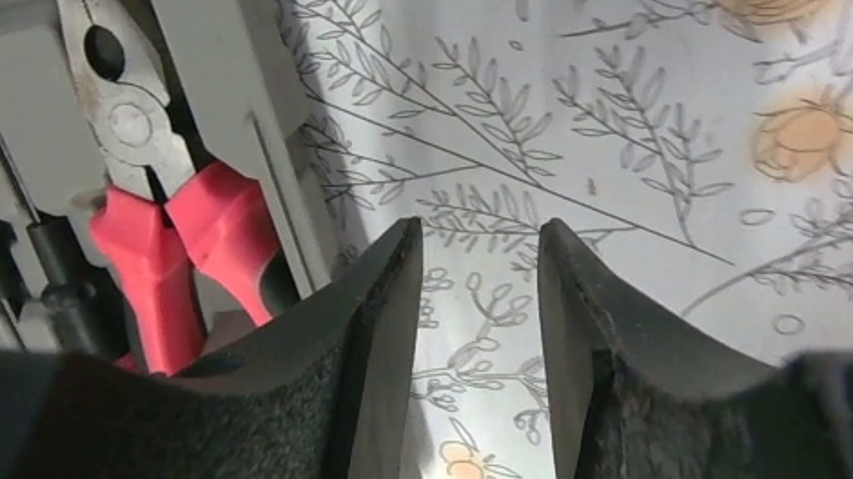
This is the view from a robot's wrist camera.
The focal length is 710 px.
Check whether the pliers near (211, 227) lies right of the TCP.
No.
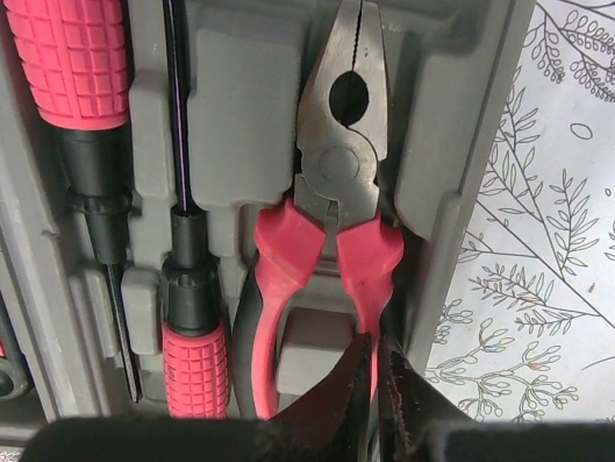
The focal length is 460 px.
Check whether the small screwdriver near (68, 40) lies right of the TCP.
No.
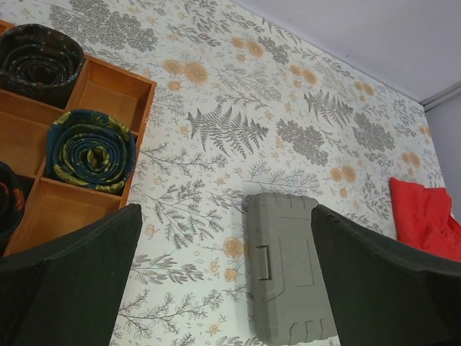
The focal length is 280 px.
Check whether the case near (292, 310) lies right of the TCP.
Yes.
